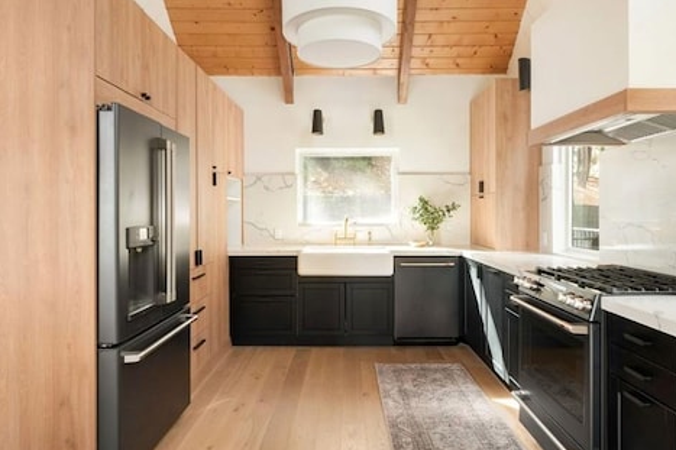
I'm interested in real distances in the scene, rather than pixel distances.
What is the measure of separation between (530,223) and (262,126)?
9.21 feet

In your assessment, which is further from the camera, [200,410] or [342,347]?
[342,347]

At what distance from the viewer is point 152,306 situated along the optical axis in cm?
236

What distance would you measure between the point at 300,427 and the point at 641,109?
232cm

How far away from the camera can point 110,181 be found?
202 centimetres

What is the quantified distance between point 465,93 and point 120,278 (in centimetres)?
403

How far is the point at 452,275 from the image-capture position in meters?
4.26

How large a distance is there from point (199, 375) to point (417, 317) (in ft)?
6.25

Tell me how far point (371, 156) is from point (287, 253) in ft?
4.87

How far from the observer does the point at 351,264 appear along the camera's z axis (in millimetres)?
4270

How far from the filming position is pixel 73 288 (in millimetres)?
2009

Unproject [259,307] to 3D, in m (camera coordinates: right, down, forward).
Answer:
(-0.70, 0.74, 4.32)

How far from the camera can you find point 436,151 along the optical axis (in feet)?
16.4

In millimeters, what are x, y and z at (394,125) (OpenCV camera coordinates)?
(595, -1053, 5012)

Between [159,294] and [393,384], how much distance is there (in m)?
1.79

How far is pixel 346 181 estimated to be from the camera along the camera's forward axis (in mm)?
5060

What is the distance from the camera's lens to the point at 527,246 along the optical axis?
4159mm

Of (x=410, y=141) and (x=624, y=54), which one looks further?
(x=410, y=141)

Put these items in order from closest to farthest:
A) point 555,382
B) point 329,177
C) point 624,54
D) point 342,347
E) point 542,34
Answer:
point 624,54 < point 555,382 < point 542,34 < point 342,347 < point 329,177

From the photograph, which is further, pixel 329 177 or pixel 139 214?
pixel 329 177

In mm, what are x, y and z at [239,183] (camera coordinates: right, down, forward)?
(-988, -424, 4826)

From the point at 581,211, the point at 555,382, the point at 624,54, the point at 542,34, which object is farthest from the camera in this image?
the point at 581,211

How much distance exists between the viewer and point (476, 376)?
356 centimetres
